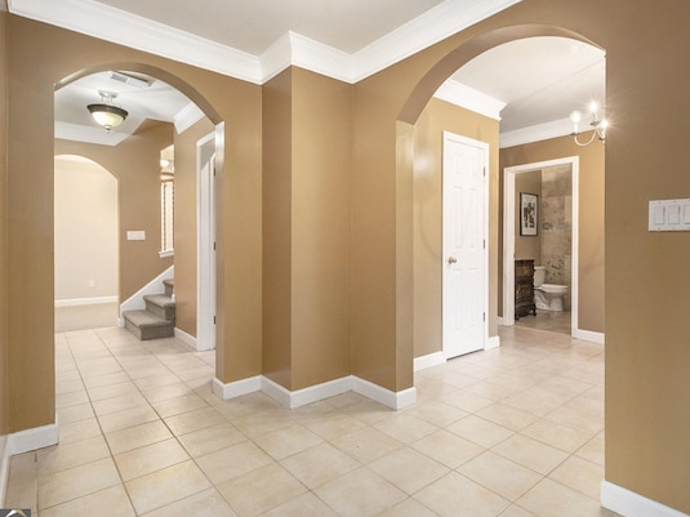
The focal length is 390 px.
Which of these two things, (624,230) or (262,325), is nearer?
(624,230)

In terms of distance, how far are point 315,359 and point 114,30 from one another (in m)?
2.61

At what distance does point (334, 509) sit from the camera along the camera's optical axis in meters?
1.74

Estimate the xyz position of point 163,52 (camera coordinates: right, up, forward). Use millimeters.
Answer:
(-1262, 1439, 2780)

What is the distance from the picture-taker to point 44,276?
7.83 feet

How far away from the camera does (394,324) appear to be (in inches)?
112

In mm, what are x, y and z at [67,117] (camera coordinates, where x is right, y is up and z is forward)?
(-3663, 1863, 5333)

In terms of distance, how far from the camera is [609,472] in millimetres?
1692

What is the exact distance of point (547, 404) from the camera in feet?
9.27

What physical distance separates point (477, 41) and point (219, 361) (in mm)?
2880

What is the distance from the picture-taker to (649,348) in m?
1.57

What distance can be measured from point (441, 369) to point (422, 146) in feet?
7.00

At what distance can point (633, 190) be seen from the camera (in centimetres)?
161

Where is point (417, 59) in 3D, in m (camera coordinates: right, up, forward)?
(0.50, 1.36, 2.65)

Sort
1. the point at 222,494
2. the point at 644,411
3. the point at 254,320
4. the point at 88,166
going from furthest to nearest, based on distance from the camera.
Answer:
the point at 88,166
the point at 254,320
the point at 222,494
the point at 644,411

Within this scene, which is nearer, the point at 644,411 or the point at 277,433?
the point at 644,411

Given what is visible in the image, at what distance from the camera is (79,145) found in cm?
588

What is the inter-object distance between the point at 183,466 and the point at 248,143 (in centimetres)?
228

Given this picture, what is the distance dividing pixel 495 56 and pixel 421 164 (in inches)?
41.6

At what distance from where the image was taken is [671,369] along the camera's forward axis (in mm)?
1511

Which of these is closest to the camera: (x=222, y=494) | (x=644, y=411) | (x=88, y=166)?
(x=644, y=411)

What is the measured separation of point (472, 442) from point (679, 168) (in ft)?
5.80

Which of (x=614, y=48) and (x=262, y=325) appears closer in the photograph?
(x=614, y=48)
